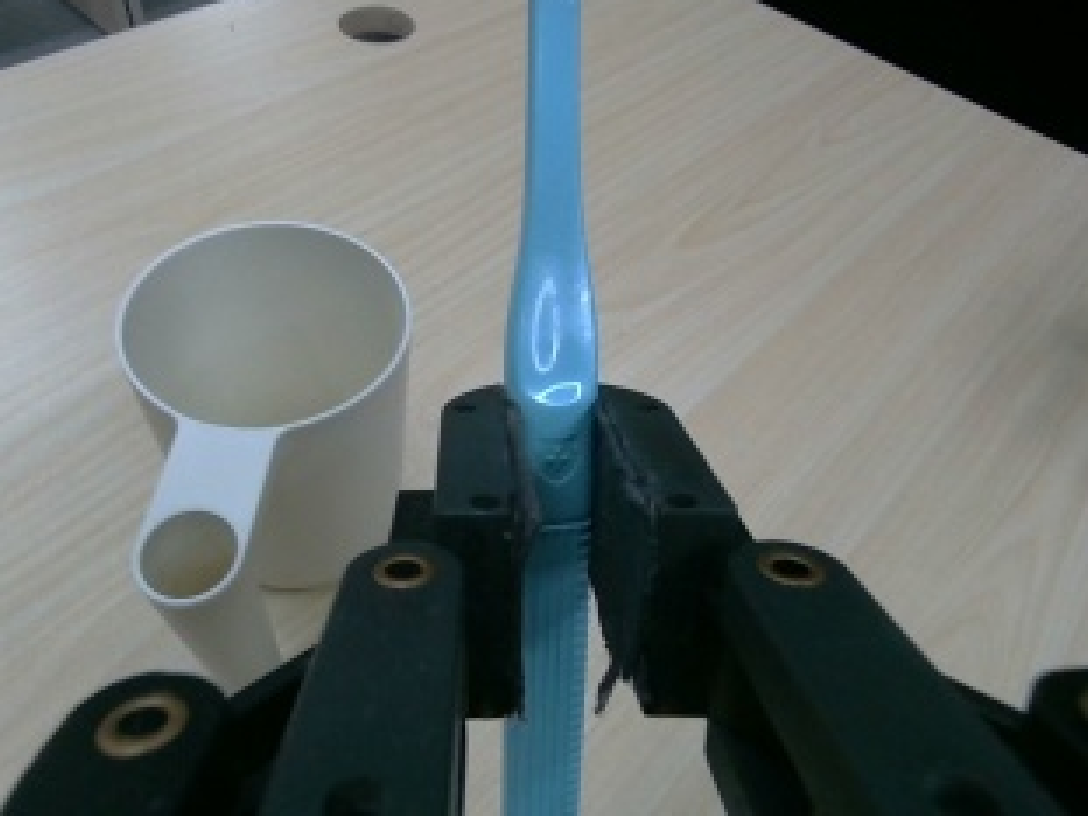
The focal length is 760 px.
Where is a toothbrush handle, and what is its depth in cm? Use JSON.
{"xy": [550, 344], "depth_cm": 9.2}
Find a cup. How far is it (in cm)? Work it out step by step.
Location: (264, 397)
Endpoints: (256, 226), (283, 589)
Size in the image = sqrt((283 - 256)^2 + (589 - 226)^2) = 364 px
True size: about 11.3 cm
Depth = focal length * true size / size in the image = 760 * 11.3 / 364 = 23.6 cm
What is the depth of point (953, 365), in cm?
34.4
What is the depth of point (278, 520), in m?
0.205
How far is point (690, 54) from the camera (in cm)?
49.6
